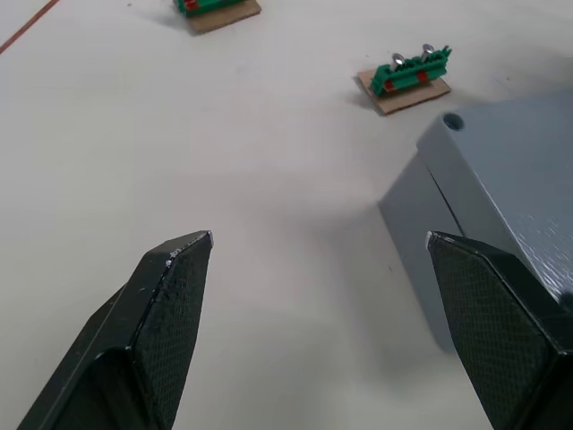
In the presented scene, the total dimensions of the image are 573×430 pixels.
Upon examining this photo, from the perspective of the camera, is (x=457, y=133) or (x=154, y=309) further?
(x=457, y=133)

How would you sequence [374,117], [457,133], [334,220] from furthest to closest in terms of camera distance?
[374,117] > [334,220] > [457,133]

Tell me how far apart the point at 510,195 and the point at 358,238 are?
2.42 inches

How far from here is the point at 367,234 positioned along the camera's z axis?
154 mm

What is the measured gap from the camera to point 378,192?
0.17 m

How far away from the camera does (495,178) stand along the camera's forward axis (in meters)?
0.11

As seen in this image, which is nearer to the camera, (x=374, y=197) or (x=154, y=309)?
(x=154, y=309)

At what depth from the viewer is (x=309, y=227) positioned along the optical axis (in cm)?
15.0

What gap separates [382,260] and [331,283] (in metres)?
0.03

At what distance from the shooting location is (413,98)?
19.3 centimetres

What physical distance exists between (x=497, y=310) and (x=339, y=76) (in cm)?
15.8

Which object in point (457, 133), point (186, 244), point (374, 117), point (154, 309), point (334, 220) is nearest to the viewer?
point (154, 309)

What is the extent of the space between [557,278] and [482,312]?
3.9 cm

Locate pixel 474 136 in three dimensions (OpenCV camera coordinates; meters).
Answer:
(0.061, -0.025, 0.114)

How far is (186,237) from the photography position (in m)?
0.09

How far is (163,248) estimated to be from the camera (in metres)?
0.08

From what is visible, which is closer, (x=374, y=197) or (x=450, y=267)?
(x=450, y=267)

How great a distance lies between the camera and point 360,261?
5.81 inches

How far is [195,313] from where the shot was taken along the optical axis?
0.08m

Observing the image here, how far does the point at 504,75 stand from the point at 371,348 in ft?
0.63

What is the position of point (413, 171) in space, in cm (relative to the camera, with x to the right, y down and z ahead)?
(4.8, -1.6, 13.4)

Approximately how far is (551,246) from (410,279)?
0.06m

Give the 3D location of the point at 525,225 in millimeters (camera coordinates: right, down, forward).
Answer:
(69, 3, 102)
